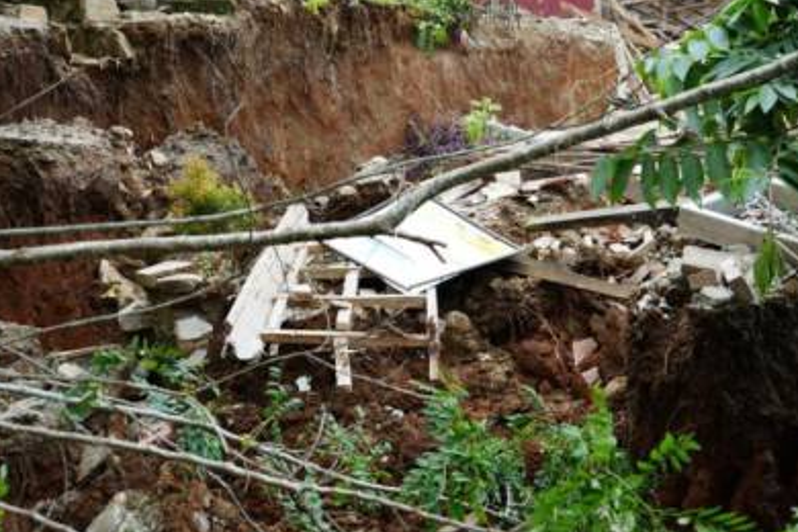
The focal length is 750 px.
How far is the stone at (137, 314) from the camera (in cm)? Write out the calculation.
Edge pixels: (116, 316), (153, 316)
Physical size ≈ 27.3 cm
Size in the image = 153 - 116 = 37 px
Depth = focal length · physical size / size in the image = 750 · 27.3 / 37 = 553.4 cm
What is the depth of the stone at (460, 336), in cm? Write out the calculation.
Edge pixels: (460, 311), (460, 356)
Physical size ≈ 33.3 cm
Size in the image = 356 - 311 = 45 px
Depth = focal length · physical size / size in the image = 750 · 33.3 / 45 = 555.0 cm
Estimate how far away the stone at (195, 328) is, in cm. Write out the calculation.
Edge pixels: (172, 331), (213, 331)
Physical size ≈ 30.0 cm
Size in the image = 213 - 172 = 41 px
Depth = focal length · physical size / size in the image = 750 · 30.0 / 41 = 548.8 cm
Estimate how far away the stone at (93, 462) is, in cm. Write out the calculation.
Edge pixels: (85, 445), (85, 479)
Physical size ≈ 15.8 cm
Size in the image = 479 - 445 = 34 px
Depth = focal length · physical size / size in the image = 750 · 15.8 / 34 = 348.5 cm
